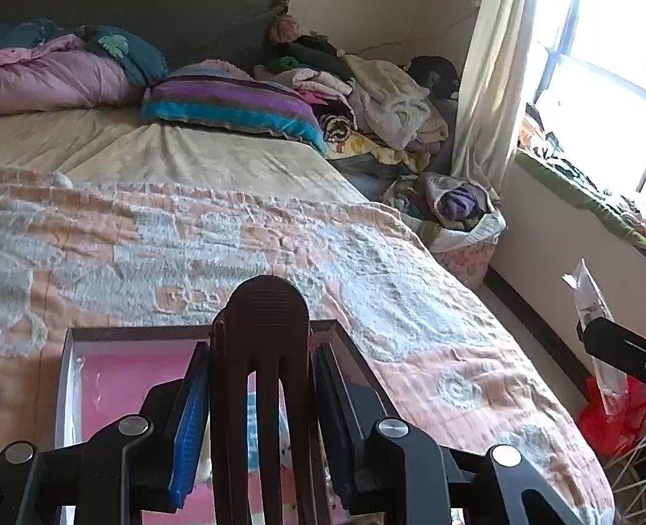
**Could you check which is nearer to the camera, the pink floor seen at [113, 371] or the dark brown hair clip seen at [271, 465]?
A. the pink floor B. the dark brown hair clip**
B. the dark brown hair clip

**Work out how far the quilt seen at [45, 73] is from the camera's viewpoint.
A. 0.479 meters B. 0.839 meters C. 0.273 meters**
B. 0.839 meters

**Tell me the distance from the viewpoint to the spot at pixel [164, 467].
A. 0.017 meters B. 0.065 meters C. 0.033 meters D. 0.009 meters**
B. 0.065 meters

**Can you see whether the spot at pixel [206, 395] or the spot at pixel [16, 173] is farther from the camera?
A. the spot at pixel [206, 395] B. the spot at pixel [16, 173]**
B. the spot at pixel [16, 173]

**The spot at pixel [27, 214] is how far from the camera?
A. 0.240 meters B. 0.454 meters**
B. 0.454 meters

